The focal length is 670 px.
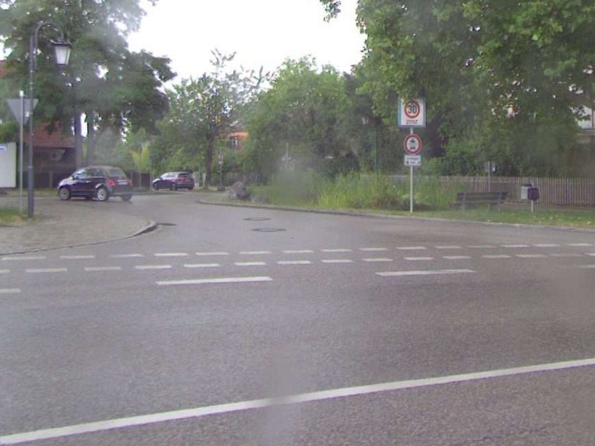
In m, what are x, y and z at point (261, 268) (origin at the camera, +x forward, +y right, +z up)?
(8.86, -0.47, -0.56)

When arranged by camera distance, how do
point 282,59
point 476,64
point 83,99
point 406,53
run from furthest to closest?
point 282,59 > point 83,99 > point 406,53 > point 476,64

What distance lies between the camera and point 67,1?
1310 inches

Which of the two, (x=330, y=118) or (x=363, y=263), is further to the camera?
(x=330, y=118)

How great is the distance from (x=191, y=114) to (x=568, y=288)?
35.8 meters

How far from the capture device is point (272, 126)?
53.7 meters

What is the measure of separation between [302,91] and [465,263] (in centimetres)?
4550

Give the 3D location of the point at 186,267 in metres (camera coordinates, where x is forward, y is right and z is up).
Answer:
(8.83, -1.46, -0.55)

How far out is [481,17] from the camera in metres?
15.1

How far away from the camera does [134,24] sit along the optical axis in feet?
129

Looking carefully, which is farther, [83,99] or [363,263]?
[83,99]

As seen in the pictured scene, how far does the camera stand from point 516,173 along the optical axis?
2732 centimetres

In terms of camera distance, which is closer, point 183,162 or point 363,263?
point 363,263

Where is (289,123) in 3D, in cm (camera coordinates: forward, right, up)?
(5281, -71, 768)

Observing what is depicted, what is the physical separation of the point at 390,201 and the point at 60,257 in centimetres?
1453

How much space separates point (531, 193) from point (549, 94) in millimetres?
4616

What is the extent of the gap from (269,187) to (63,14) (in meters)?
14.5

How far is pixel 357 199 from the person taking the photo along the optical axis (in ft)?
76.1

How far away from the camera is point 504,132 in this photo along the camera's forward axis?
24.8 m

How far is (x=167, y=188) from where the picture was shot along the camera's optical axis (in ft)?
131

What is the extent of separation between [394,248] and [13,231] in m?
7.07

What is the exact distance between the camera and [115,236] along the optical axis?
1220 centimetres

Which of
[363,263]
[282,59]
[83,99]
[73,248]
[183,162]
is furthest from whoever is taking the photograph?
[183,162]
